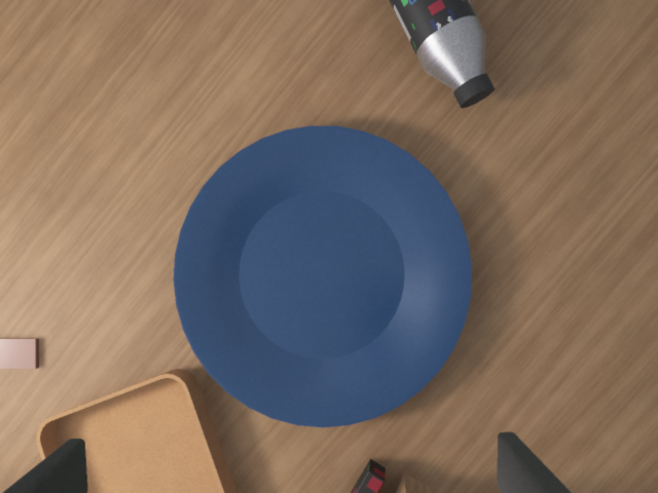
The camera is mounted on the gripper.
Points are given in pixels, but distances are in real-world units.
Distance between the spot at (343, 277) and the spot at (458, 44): 8.3 inches
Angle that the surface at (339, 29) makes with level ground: 0°
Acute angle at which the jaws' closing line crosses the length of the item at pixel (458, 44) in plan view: 66°
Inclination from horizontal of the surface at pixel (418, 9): 35°
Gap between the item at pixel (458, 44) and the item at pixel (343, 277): 2.2 inches
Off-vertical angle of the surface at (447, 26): 83°
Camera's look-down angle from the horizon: 82°
